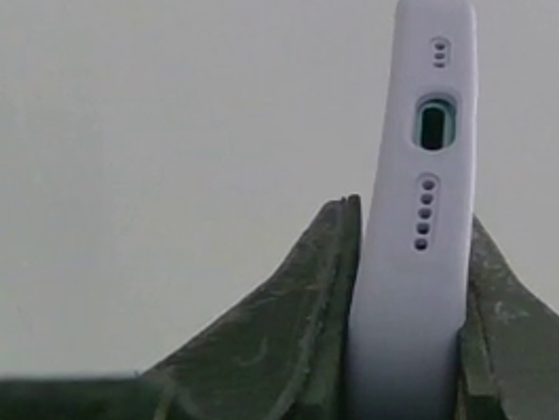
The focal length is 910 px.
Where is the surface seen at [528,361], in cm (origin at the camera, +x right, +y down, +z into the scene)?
(2.2, 1.4, 8.1)

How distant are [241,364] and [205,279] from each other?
77.0 cm

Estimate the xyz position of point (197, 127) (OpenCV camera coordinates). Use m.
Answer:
(-0.071, -0.076, 0.836)

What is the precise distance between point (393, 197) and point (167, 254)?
2.460 feet

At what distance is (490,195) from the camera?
2.759 feet

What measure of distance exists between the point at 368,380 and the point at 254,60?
75.1 centimetres

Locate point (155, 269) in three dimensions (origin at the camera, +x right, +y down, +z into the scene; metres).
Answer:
(-0.107, 0.050, 0.848)

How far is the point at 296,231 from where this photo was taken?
2.777 ft

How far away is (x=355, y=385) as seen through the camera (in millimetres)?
97

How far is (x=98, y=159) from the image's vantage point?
83.8cm

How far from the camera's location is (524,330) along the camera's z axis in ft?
0.29

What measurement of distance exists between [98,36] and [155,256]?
0.20 metres

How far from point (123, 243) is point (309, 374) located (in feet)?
2.55

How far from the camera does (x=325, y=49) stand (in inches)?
32.66

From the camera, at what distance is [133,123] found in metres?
0.83

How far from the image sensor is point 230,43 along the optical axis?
829mm

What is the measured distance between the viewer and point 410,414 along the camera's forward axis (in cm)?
9.6
